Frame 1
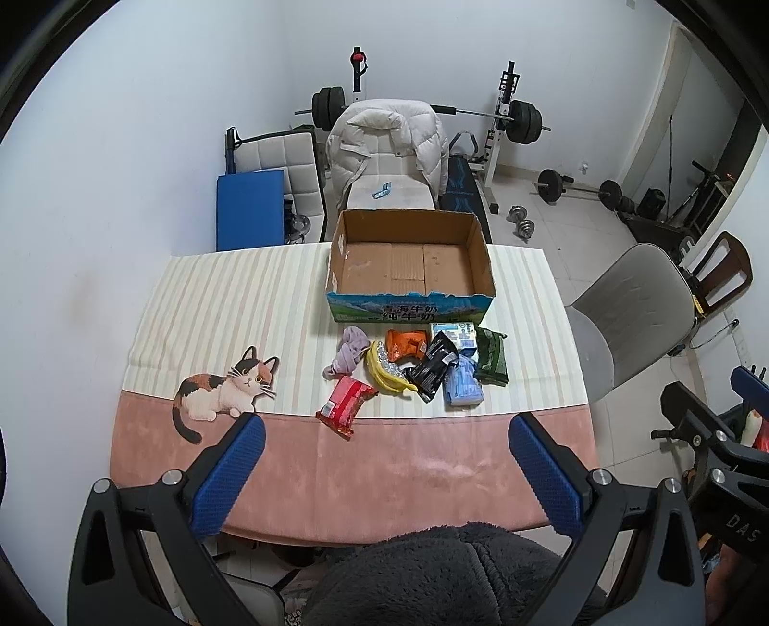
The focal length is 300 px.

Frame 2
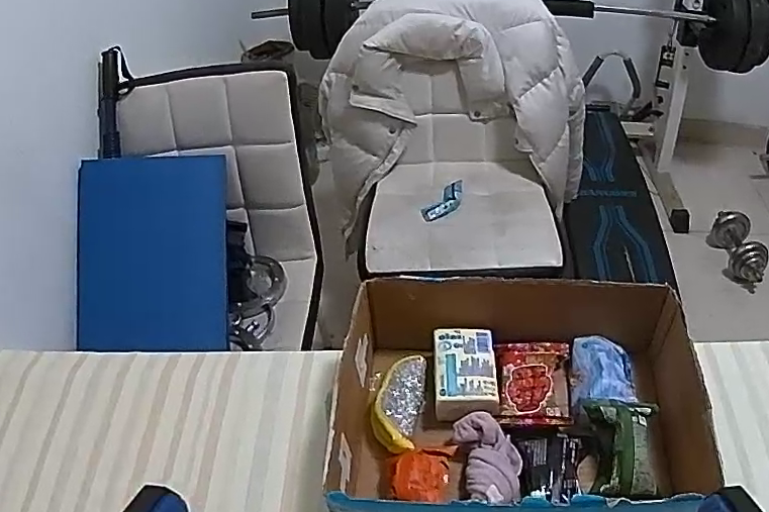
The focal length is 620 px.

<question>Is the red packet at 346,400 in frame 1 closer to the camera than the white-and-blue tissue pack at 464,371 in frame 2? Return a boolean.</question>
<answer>True</answer>
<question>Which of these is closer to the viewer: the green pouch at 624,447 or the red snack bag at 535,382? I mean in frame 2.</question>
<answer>green pouch</answer>
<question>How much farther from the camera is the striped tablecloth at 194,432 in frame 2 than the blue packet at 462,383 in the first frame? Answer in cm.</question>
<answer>10.0</answer>
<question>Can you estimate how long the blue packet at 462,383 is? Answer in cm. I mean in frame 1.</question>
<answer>10.0</answer>
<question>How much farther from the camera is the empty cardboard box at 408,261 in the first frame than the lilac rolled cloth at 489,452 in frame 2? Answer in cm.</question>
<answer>15.1</answer>
